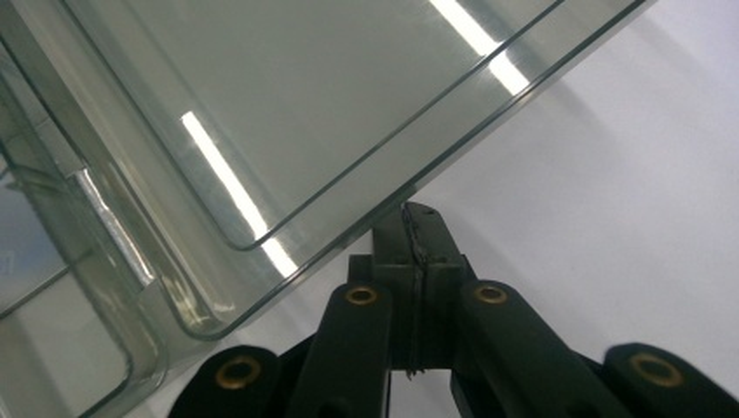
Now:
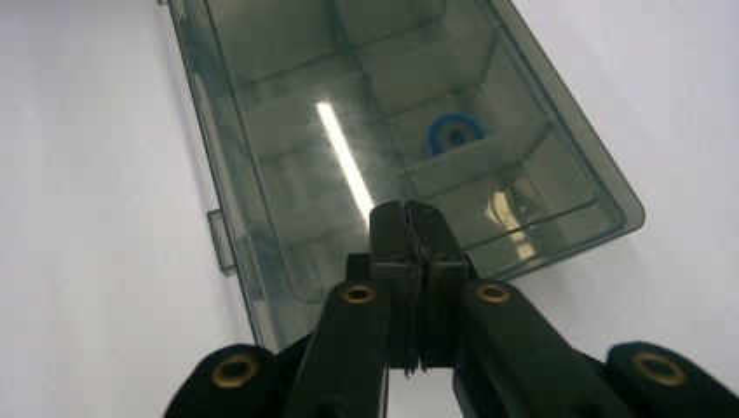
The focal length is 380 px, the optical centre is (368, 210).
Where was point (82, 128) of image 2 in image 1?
out of view
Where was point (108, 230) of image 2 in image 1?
out of view
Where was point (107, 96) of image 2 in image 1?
out of view
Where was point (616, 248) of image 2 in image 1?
[291, 323]
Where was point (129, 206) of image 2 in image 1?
out of view
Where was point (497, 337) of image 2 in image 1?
on the gripper
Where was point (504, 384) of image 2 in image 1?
on the gripper
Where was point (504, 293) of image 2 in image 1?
on the gripper
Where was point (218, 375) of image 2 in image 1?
on the gripper
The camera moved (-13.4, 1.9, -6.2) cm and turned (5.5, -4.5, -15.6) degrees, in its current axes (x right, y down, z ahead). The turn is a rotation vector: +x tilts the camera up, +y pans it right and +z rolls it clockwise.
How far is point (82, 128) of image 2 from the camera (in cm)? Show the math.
In image 1: out of view, so can't triangulate
Depth by eye ≈ 20.5 cm
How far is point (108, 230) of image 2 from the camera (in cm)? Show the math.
In image 1: out of view, so can't triangulate
Depth by eye ≈ 18.5 cm
